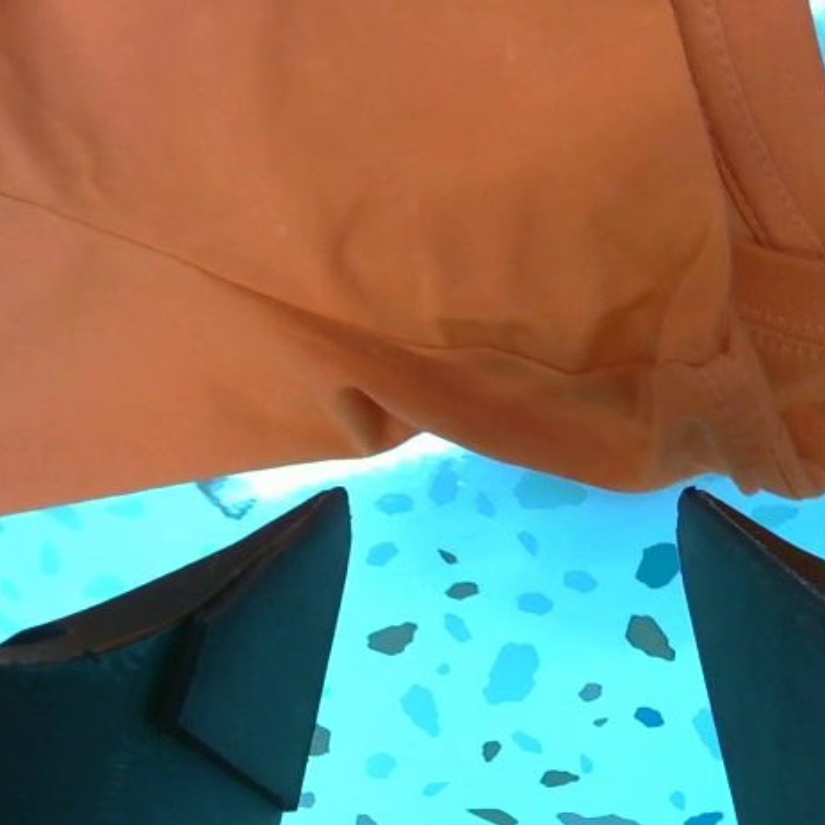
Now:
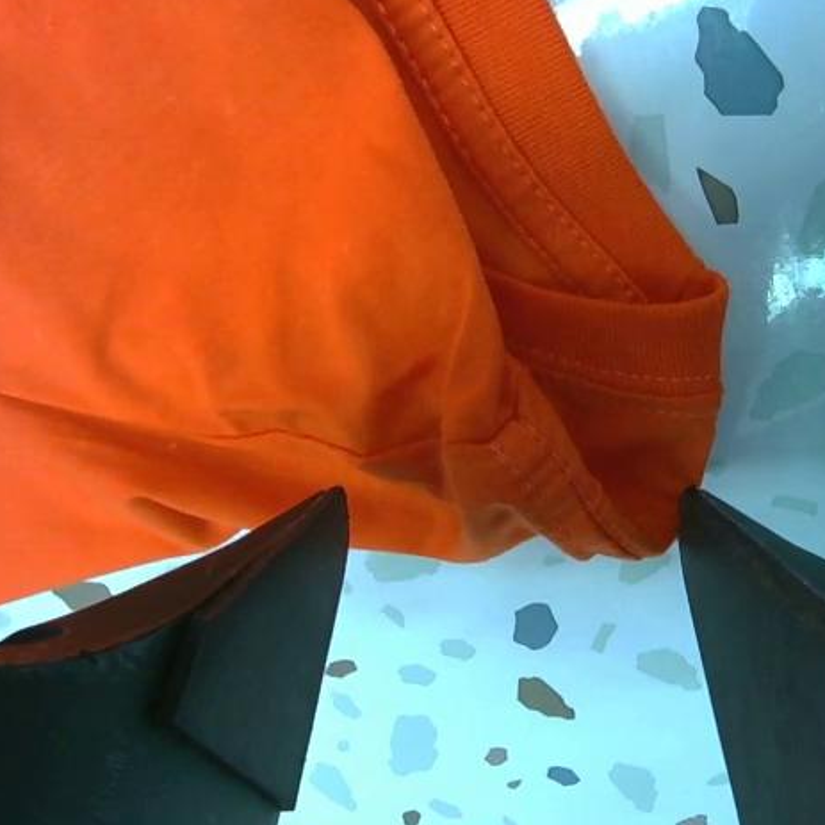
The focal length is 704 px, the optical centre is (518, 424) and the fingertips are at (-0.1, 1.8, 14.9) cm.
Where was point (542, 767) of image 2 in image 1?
[632, 706]
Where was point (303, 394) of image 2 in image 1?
[529, 311]
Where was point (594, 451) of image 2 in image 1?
[777, 394]
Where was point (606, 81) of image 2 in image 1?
out of view
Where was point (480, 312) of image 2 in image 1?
[715, 254]
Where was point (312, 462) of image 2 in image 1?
[508, 378]
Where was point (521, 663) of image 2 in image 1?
[637, 601]
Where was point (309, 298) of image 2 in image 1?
[551, 226]
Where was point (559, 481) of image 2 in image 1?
[752, 414]
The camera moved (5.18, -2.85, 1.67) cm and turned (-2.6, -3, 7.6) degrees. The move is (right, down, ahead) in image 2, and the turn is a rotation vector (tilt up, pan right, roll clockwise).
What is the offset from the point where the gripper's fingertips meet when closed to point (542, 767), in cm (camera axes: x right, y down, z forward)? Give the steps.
In image 1: (632, 706)
Lens distortion: small
Corrected for the turn = (632, 706) rotated by (2.6, 3, -7.6) degrees = (702, 653)
Disparity in x = 702 - 542 = 160 px
Pixels from centre = 702 - 518 = 184 px
Depth = (focal length · move right - pixels from centre · move ahead) / disparity = (704 · 5.18 - 184 · 1.67) / 160 = (3646.72 - 307.28) / 160 = 3339.44 / 160 = 20.9 cm
Right of the camera = (x - centre x) · depth / focal length = (542 - 518) · 20.9 / 704 = 0.7 cm
Down from the camera = (y - centre y) · depth / focal length = (767 - 424) · 20.9 / 704 = 10.2 cm
From the fingertips = (right, down, depth) - fingertips = (0.7, 10.2, 20.9) - (-0.1, 1.8, 14.9) = (0.8, 8.4, 6.0) cm
Between the fingers? no
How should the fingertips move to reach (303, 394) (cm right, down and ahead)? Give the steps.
In image 1: (529, 311)
Lens distortion: small
Corrected for the turn = (529, 311) rotated by (2.6, 3, -7.6) degrees = (549, 275)
Disparity in x = 549 - 303 = 246 px
Pixels from centre = 549 - 518 = 31 px
Depth = (focal length · move right - pixels from centre · move ahead) / disparity = (704 · 5.18 - 31 · 1.67) / 246 = (3646.72 - 51.77) / 246 = 3594.95 / 246 = 14.6 cm
Right of the camera = (x - centre x) · depth / focal length = (303 - 518) · 14.6 / 704 = -4.5 cm
Down from the camera = (y - centre y) · depth / focal length = (394 - 424) · 14.6 / 704 = -0.6 cm
From the fingertips = (right, down, depth) - fingertips = (-4.5, -0.6, 14.6) - (-0.1, 1.8, 14.9) = (-4.4, -2.4, -0.3) cm
Between the fingers? no
